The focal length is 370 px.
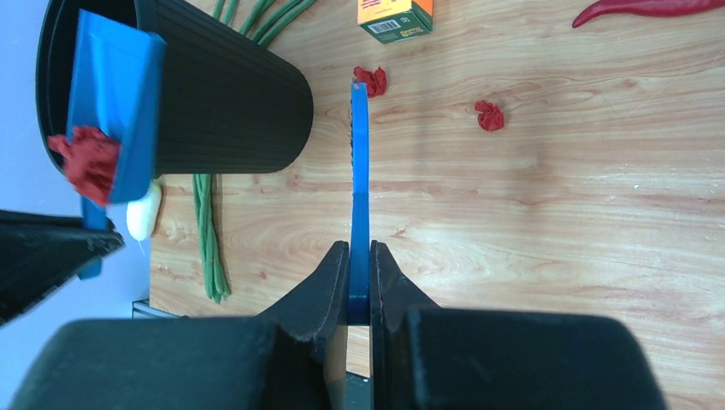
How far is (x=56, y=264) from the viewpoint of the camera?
0.807 feet

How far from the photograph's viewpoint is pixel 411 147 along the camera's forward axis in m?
0.476

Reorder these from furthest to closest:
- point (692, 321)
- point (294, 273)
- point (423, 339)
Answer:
point (294, 273) → point (692, 321) → point (423, 339)

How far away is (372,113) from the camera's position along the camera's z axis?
50.7 centimetres

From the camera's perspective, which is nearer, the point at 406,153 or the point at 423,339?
the point at 423,339

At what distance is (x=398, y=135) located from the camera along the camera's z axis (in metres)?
0.486

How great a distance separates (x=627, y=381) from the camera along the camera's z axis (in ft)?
0.098

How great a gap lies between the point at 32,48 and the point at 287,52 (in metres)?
0.486

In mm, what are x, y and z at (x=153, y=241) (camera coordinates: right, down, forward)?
(-445, 83, 791)

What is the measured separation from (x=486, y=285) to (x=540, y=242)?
0.078 metres

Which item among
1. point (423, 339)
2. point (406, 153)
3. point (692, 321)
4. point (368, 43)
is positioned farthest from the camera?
point (368, 43)

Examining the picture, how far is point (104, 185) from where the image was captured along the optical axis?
21.8 cm

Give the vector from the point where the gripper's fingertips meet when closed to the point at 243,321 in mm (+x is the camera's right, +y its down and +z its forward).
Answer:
(-5, -7, -116)

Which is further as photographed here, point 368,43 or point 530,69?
point 368,43

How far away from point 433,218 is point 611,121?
211 mm

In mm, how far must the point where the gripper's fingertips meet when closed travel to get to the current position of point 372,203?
358

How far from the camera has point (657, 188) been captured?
1.127 ft

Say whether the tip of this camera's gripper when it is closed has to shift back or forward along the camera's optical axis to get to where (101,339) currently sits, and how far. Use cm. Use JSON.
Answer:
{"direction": "back", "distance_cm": 11.7}

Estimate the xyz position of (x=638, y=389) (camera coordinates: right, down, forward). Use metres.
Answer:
(0.023, 0.015, 0.030)

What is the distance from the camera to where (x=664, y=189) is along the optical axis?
1.118ft

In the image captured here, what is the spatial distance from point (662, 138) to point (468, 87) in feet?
0.647

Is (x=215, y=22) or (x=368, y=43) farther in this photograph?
(x=368, y=43)

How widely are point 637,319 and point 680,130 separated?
182 mm

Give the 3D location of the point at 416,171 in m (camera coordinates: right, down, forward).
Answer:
(0.075, -0.041, 0.473)

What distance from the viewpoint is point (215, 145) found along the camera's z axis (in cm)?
43.2

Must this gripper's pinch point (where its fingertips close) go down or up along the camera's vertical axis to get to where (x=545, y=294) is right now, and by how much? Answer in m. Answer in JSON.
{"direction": "down", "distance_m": 0.080}

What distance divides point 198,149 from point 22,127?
49.1 cm
